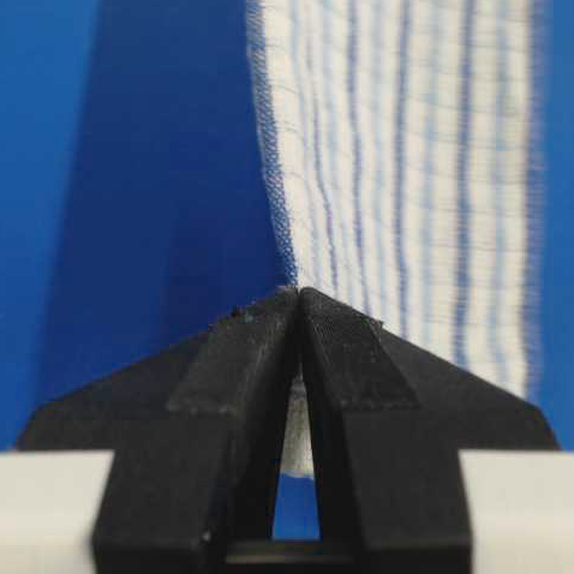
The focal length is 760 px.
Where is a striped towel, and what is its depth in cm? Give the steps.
Position in the image: (395, 102)
Opposite edges: (270, 196), (539, 196)
Size in the image = 539 − 270 = 269 px
Physical size ≈ 9.8 cm
Depth = focal length × physical size / size in the image = 760 × 9.8 / 269 = 27.7 cm
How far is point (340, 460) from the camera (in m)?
0.097
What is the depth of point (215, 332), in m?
0.128
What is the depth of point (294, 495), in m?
0.245
